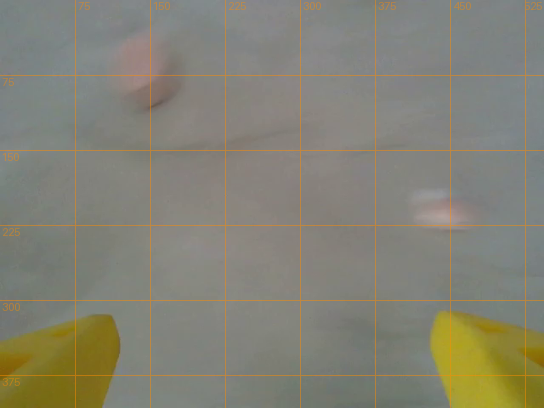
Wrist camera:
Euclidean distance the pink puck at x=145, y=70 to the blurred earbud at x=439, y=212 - 22.4 cm
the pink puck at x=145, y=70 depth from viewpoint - 24.9 cm
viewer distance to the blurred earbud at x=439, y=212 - 18.4 cm
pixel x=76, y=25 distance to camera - 33.1 cm
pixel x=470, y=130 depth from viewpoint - 20.4 cm
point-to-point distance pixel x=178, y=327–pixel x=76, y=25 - 31.7 cm
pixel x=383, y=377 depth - 16.7 cm
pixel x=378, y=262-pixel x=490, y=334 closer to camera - Pixel x=490, y=334
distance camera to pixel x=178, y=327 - 19.8 cm
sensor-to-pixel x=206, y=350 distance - 19.0 cm
